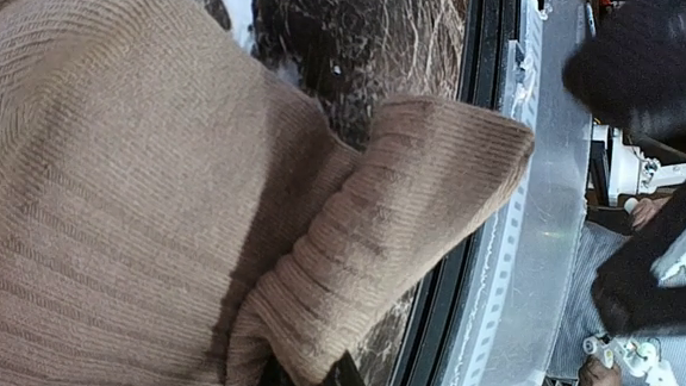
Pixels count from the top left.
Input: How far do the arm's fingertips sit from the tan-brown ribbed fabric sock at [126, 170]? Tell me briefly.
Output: The distance from the fingertips to the tan-brown ribbed fabric sock at [126, 170] is 6.5 centimetres.
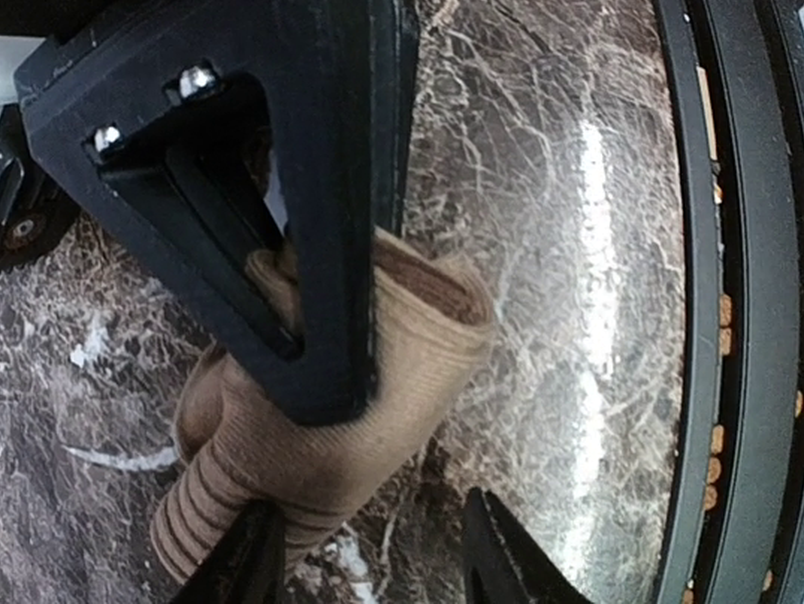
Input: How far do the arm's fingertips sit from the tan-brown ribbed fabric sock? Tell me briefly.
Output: The distance from the fingertips to the tan-brown ribbed fabric sock is 2.9 centimetres.
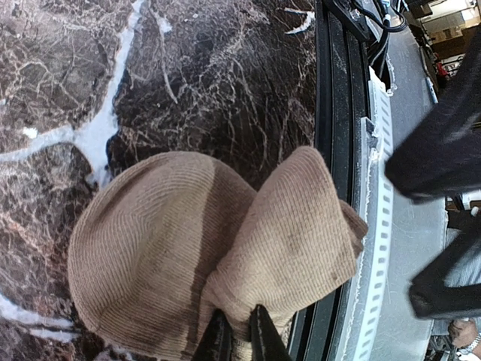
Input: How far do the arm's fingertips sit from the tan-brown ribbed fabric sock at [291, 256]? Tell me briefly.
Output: The distance from the fingertips to the tan-brown ribbed fabric sock at [291, 256] is 3.6 centimetres.
